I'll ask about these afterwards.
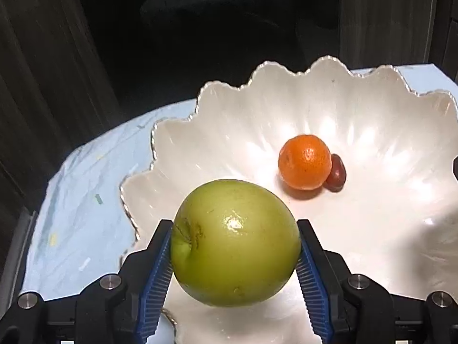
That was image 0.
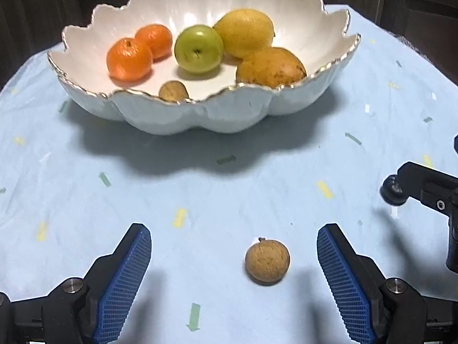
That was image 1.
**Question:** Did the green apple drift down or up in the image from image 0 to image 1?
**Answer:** up

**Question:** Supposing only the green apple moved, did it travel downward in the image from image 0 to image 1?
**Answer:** no

